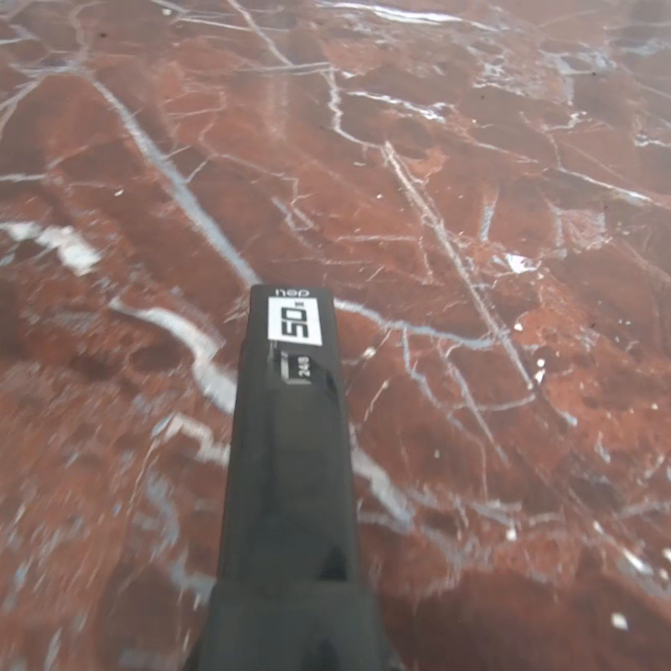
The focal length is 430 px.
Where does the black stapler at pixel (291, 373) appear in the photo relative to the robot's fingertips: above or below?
above
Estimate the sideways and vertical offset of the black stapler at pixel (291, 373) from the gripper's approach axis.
0.2 cm to the right, then 4.7 cm up
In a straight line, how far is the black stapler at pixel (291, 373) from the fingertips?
around 5.4 cm
